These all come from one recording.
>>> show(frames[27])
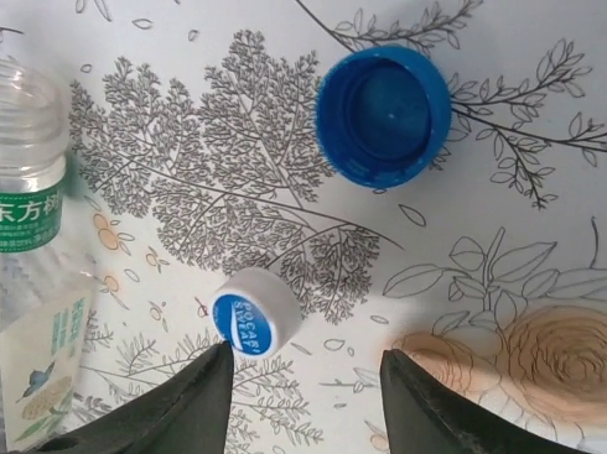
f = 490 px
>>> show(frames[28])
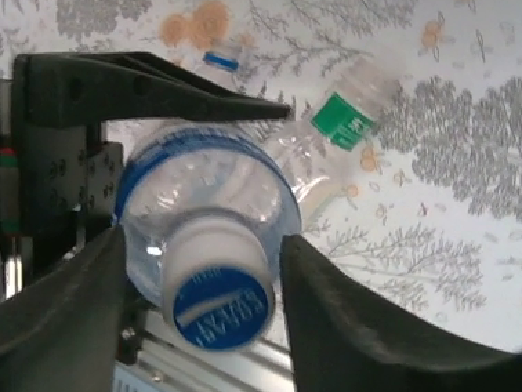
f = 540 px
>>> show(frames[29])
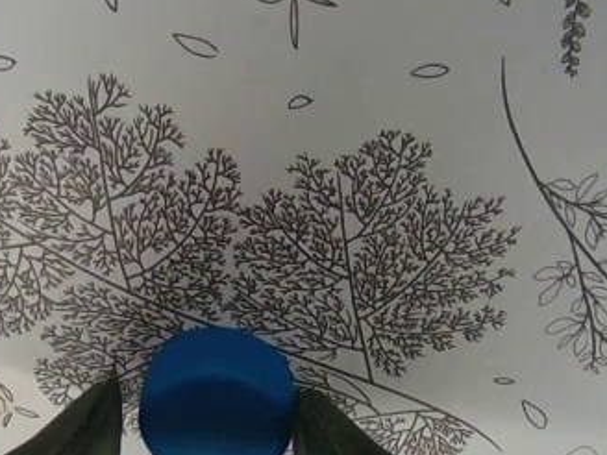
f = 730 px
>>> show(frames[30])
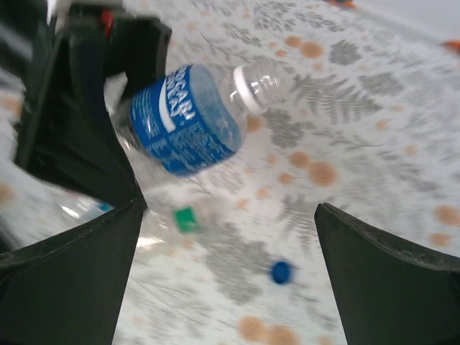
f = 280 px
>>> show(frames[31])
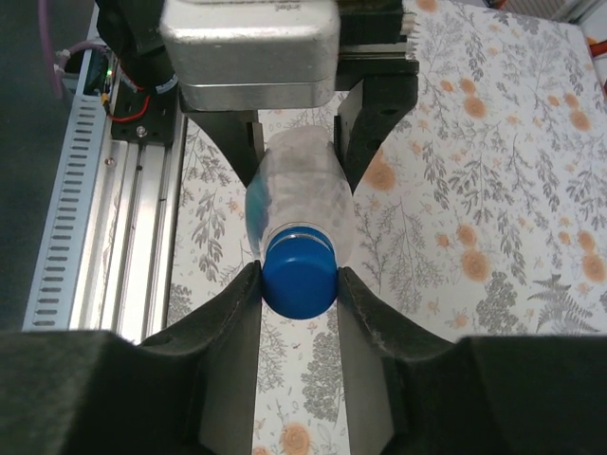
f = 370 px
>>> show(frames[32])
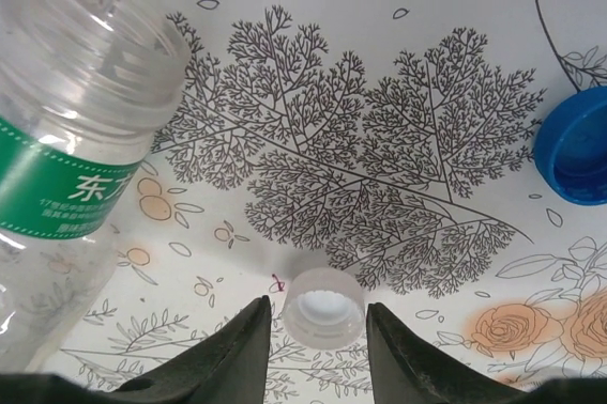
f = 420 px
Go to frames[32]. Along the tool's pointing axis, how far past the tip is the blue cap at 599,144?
0.022 meters
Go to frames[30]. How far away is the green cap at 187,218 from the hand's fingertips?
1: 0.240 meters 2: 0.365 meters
1
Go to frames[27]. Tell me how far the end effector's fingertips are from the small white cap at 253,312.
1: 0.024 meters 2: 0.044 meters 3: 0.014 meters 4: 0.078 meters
1
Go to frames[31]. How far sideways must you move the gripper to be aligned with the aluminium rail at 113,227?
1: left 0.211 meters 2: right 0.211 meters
1
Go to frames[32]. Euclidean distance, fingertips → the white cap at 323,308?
0.008 meters
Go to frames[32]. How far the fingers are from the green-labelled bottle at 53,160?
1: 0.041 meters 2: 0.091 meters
2
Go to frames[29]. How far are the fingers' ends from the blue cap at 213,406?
0.013 meters
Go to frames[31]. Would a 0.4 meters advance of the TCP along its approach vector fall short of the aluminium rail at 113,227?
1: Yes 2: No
2
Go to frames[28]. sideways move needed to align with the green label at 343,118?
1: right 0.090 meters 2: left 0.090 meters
1
